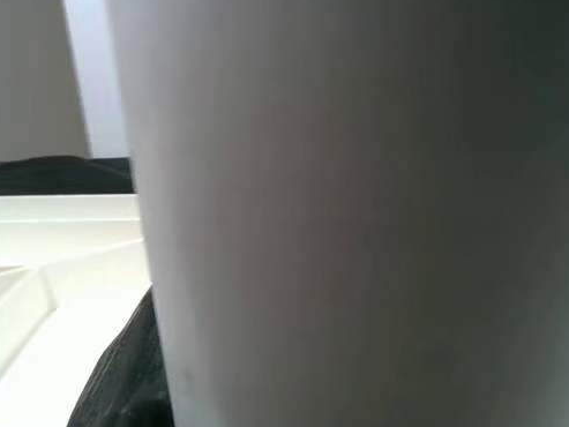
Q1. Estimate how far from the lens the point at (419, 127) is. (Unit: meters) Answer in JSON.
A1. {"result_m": 0.05}

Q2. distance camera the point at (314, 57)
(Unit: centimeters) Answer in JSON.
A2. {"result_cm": 5}

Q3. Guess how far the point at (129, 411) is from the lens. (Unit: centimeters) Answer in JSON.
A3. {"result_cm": 6}

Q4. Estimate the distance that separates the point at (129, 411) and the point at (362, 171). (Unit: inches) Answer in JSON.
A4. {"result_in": 2}

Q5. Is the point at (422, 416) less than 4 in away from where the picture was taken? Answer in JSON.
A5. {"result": true}

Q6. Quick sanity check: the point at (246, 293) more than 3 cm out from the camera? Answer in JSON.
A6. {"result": true}

